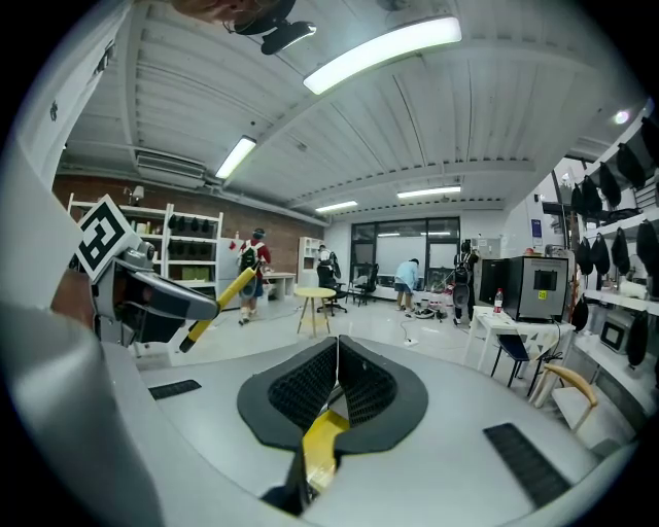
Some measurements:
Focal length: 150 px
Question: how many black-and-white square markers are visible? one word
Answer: One

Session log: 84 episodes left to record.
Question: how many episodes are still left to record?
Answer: 84 episodes

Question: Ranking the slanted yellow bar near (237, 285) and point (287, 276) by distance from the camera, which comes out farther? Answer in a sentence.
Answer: Point (287, 276) sits farther back.

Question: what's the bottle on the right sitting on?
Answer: The bottle is on the white table.

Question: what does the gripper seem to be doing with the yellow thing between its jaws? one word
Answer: Grasping

